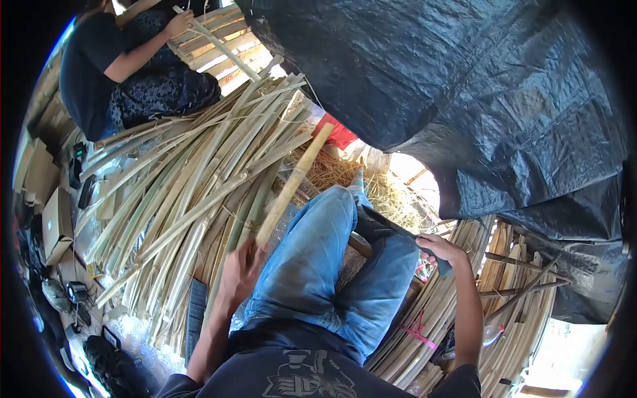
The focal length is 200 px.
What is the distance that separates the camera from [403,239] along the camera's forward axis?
63.1 centimetres

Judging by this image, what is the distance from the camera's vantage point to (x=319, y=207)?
57.4 cm

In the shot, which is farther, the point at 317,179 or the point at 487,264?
the point at 317,179

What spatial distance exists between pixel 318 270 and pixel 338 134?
684 mm

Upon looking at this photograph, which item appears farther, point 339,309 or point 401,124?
point 401,124

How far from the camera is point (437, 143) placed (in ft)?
1.99

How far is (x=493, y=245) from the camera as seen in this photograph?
757 millimetres

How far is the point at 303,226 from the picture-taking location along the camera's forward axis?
541 mm

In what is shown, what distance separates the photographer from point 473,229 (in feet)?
2.10

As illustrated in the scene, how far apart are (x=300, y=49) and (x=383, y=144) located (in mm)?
510

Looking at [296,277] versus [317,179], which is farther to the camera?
[317,179]

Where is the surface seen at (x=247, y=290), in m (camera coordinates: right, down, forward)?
(-0.147, 0.164, 0.352)

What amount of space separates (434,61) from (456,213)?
581 millimetres

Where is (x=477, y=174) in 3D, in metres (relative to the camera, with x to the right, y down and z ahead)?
(0.581, -0.116, 0.607)

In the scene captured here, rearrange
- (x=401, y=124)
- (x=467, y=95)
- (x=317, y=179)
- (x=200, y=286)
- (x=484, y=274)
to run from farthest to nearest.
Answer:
(x=317, y=179)
(x=484, y=274)
(x=401, y=124)
(x=200, y=286)
(x=467, y=95)

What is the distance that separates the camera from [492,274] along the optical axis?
26.47 inches

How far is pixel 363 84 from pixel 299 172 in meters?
0.40

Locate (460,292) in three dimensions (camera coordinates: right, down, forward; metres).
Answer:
(0.331, 0.212, 0.380)

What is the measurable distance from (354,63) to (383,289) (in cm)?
68.5

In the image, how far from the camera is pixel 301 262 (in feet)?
1.56

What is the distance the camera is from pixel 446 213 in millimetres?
764

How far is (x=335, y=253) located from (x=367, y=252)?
174mm

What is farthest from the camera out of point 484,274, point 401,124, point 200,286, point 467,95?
point 484,274
